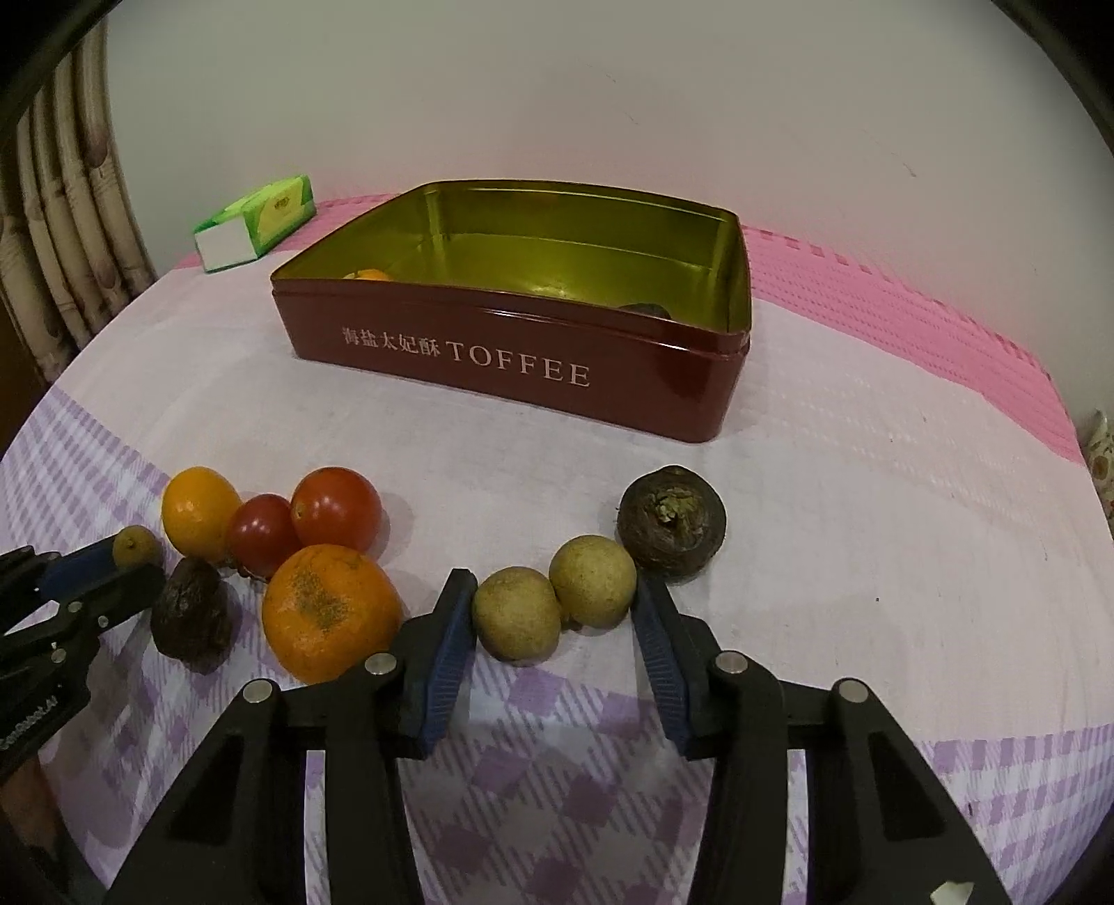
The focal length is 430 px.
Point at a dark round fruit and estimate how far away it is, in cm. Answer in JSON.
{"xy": [670, 514], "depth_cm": 11.6}
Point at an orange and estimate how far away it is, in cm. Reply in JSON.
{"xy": [331, 604], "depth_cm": 9.0}
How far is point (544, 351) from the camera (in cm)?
15.3
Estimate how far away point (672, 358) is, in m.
0.14
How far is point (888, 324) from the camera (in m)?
0.24
